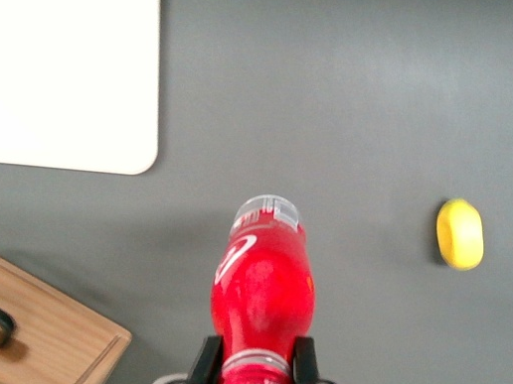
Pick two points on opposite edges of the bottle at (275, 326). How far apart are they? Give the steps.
Physical size ≈ 3.8 cm
Opposite edges: (215, 326), (308, 326)
Size in pixels = 308 - 215 = 93 px
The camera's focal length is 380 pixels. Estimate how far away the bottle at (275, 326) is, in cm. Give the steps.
Distance from the camera = focal length * physical size / size in pixels = 380 * 3.8 / 93 = 15.5 cm
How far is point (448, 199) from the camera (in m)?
0.49
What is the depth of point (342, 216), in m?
0.49
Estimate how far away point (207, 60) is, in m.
0.45
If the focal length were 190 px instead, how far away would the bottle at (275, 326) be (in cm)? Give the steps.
Distance from the camera = focal length * physical size / size in pixels = 190 * 3.8 / 93 = 7.8 cm
